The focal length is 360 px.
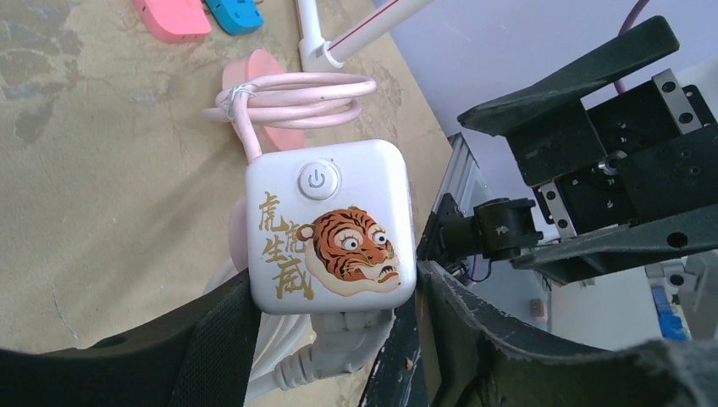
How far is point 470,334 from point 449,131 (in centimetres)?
76.1

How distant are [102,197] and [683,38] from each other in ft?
2.534

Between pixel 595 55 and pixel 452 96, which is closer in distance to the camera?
pixel 595 55

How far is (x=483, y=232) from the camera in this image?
1.722 ft

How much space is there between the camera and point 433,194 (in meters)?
0.647

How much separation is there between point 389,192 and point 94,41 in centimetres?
28.6

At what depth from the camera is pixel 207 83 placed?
33.9cm

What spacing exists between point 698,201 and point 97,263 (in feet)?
1.186

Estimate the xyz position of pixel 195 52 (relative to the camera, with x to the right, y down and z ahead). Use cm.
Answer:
(-15.8, -14.4, 33.6)

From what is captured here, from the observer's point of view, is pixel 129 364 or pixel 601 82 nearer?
pixel 129 364

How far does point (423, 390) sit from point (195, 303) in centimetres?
44.4

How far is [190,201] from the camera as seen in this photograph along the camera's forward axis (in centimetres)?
29.9

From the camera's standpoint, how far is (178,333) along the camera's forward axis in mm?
78

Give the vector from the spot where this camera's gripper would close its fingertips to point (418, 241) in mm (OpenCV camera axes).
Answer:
(92, 30, 421)

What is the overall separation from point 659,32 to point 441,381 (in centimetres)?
21.4

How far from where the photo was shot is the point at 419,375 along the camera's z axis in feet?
1.544

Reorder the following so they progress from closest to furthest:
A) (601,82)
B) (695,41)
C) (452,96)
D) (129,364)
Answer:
(129,364) < (601,82) < (695,41) < (452,96)

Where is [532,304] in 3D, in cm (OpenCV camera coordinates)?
(41.5, 24.2, 89.3)

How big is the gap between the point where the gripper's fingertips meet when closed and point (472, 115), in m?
0.102

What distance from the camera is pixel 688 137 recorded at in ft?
0.637

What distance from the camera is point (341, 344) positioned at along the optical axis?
0.131 meters

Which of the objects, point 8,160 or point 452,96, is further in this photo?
point 452,96

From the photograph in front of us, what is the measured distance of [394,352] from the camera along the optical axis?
1.484 feet

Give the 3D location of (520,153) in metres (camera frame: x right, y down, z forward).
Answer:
(0.105, -0.036, 0.245)

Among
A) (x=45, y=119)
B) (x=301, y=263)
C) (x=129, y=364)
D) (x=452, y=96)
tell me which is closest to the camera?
(x=129, y=364)

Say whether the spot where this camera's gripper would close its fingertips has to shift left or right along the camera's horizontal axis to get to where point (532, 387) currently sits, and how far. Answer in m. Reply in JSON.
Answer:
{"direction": "right", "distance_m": 0.035}

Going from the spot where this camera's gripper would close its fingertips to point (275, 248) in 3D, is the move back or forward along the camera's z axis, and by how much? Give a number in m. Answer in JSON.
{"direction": "back", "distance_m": 0.031}
